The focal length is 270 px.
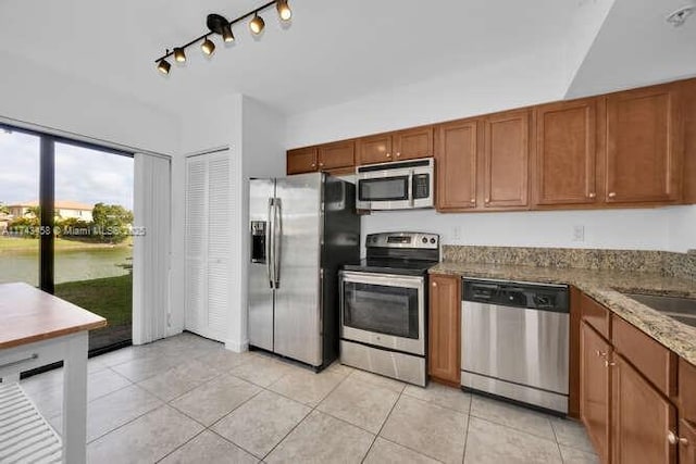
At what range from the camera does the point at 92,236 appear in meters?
2.85

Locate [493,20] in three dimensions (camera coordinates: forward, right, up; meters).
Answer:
(1.87, 1.01, 1.47)

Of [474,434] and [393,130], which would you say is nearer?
[474,434]

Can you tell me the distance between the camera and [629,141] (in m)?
1.93

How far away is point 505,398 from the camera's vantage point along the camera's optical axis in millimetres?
1988

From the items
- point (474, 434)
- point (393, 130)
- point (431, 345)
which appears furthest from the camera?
point (393, 130)

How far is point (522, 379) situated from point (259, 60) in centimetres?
327

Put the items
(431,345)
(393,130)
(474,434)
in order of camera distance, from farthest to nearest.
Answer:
(393,130) → (431,345) → (474,434)

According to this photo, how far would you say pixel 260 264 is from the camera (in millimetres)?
2775

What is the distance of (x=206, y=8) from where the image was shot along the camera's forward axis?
1.76 metres

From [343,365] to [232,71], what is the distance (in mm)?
2976

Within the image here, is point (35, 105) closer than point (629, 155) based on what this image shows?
No

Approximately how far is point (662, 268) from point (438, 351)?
1.78 metres

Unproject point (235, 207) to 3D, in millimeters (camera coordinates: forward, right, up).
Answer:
(2898, -1213, 270)

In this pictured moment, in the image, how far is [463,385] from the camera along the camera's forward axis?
6.98 ft

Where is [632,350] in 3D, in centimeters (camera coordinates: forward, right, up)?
(110, 116, -49)

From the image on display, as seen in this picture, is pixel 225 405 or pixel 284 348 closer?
pixel 225 405

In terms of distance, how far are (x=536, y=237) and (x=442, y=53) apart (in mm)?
1791

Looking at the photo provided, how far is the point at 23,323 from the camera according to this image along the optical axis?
3.88ft

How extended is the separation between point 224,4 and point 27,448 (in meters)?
2.73

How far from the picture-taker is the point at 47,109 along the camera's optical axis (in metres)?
2.40

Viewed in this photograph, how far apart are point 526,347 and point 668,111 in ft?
6.15

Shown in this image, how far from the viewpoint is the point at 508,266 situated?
2.37 m
